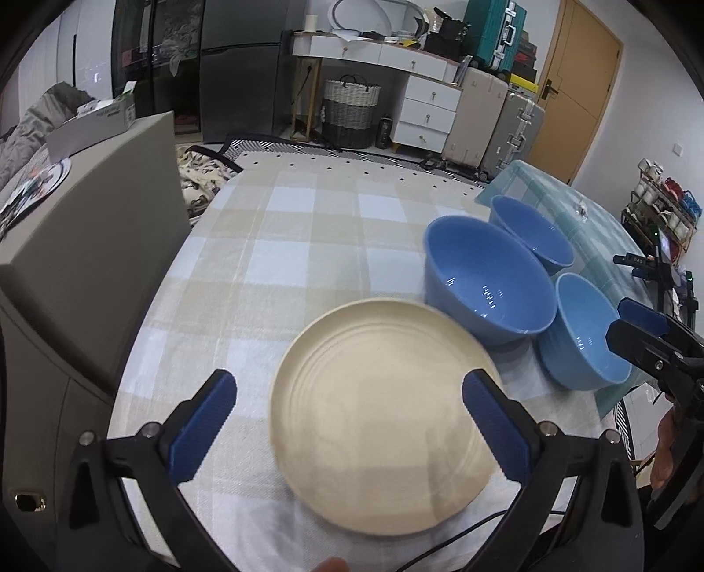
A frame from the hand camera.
Operator: Depth of the surface at (204, 419) from the viewer? Answer in a sentence.
Robot: The estimated depth of the surface at (204, 419) from the camera is 0.076 m.
Operator: depth check: the surface at (389, 355) vs the surface at (296, 471), which is farther
Answer in a sentence.
Robot: In this photo, of the surface at (389, 355) and the surface at (296, 471), the more distant one is the surface at (389, 355).
Operator: The surface at (350, 474) is how far from the camera? Answer in a sentence.
Robot: The distance between the camera and the surface at (350, 474) comes out to 0.172 m.
